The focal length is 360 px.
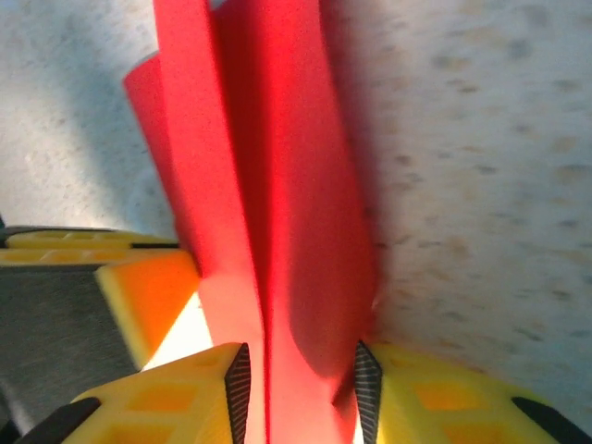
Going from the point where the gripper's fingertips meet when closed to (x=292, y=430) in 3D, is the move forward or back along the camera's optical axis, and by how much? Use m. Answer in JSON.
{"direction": "forward", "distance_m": 0.031}

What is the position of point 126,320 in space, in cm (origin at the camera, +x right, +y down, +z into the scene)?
(-5.0, 2.8, 10.5)

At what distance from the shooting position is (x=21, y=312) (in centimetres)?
9.6

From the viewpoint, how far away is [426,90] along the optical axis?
0.204ft

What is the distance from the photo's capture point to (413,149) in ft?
0.222

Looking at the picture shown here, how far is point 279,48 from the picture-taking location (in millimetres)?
77

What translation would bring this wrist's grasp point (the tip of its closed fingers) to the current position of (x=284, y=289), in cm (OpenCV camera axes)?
(-0.5, -1.7, 0.9)

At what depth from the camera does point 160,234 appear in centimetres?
16.1

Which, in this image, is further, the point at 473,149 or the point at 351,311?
the point at 351,311

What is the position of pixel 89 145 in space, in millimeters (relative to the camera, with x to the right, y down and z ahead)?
(-105, -40, 181)

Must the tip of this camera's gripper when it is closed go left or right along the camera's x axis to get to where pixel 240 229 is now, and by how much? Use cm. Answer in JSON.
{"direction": "left", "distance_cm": 1.8}

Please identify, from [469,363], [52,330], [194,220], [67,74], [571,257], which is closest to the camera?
[571,257]

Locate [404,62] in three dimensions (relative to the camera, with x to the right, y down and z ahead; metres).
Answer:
(0.019, -0.029, 0.063)

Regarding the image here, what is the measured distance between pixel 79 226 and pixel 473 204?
0.266 meters

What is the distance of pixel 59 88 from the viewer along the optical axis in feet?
0.593

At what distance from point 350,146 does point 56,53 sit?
16.4cm

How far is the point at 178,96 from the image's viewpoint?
0.104 meters

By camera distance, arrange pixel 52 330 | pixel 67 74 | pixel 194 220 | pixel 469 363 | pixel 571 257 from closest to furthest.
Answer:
pixel 571 257
pixel 469 363
pixel 52 330
pixel 194 220
pixel 67 74

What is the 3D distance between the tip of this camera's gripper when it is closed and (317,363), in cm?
1.3

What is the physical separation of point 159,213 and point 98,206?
78mm

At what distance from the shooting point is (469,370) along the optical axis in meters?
0.072

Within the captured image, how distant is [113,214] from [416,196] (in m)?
0.175

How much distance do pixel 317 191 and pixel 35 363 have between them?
0.091m

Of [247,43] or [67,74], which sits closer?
[247,43]

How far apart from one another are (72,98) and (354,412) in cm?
18.4

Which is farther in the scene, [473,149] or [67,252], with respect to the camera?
[67,252]

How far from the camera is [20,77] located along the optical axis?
218mm
